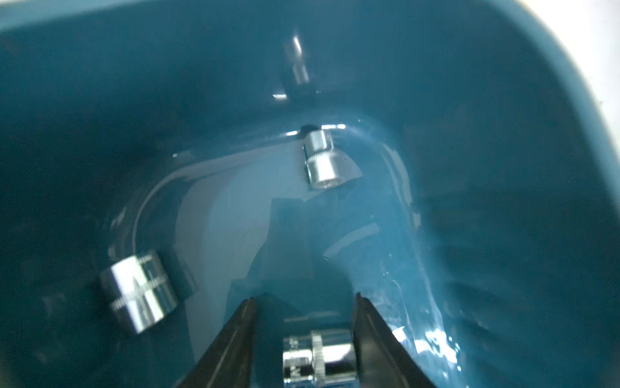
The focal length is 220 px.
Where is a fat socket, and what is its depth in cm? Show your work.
Location: (139, 291)
Edge pixels: (125, 258), (152, 325)
Size in the image = √((152 - 125)² + (325 - 258)²) = 72 px
True size ≈ 2.6 cm
Distance from the camera = focal length · true size / size in the image = 220 · 2.6 / 72 = 7.9 cm
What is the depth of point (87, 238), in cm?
8.4
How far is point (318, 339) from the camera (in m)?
0.09
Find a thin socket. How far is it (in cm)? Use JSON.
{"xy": [320, 159], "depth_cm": 10.1}
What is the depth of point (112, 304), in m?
0.08
